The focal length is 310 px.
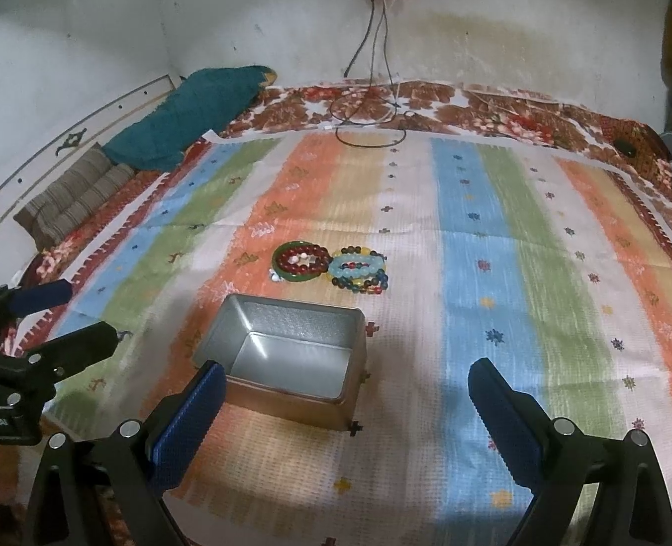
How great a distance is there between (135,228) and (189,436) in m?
0.63

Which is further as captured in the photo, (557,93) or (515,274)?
(557,93)

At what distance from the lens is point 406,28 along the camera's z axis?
0.77 metres

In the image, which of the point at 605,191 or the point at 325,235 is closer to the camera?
the point at 325,235

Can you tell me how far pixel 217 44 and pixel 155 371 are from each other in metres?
1.27

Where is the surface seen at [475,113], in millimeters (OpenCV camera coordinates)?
(419, -495, 774)

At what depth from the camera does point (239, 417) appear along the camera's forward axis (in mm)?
267

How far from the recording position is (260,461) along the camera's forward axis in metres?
0.23

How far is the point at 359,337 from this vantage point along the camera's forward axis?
0.26 m

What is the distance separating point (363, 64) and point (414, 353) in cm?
103.1

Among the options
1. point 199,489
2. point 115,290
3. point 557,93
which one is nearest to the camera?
point 199,489

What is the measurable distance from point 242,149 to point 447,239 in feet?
1.99

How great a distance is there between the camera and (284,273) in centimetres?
40.4

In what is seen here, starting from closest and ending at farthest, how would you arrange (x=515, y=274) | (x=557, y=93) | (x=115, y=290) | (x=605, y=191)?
(x=515, y=274)
(x=115, y=290)
(x=605, y=191)
(x=557, y=93)

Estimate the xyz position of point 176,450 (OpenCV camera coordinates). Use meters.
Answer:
(-0.047, 0.051, 0.069)

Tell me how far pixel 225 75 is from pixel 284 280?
99.5 centimetres

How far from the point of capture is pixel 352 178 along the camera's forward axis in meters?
0.57

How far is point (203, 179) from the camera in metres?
0.66

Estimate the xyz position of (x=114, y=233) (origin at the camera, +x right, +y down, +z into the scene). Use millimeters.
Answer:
(-497, -90, 551)

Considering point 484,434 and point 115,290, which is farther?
point 115,290

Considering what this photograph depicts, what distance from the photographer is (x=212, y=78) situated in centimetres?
91.9

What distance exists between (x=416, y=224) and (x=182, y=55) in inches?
51.76

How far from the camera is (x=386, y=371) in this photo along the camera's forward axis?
29.3 cm
